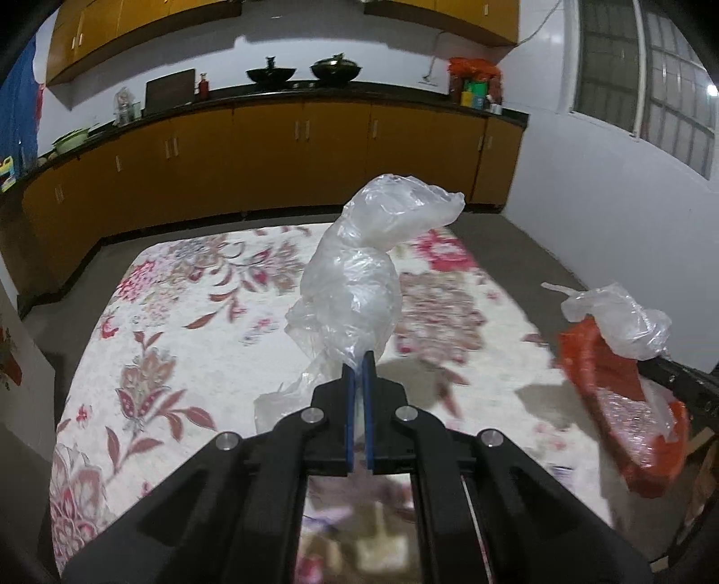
Give the depth of point (474, 119) relative to the camera.
(1) 294 cm
(2) 614 cm
(3) 141 cm
(4) 68 cm
-> 3
Compared with the dark counter at (288, 92), is the floral bedspread at (189, 315) closer to the camera?
(1) No
(2) Yes
-> 2
What's the depth to point (420, 390)?
(1) 23 cm
(2) 49 cm
-> 1
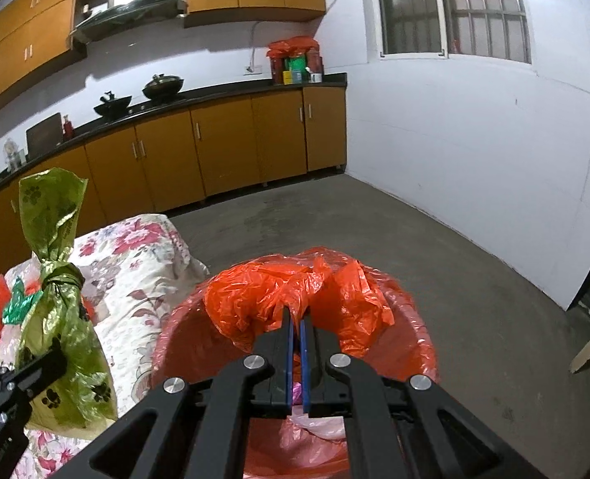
Give the depth of point (249, 191) relative to the camera.
(1) 427 cm
(2) 288 cm
(3) 130 cm
(4) 194 cm
-> 4
Compared with the crumpled orange plastic bag at (255, 296), is the red bin at (418, 342) closer to the camera?
(1) Yes
(2) No
-> 2
What's the depth to point (334, 63)?
(1) 367 cm
(2) 254 cm
(3) 175 cm
-> 3
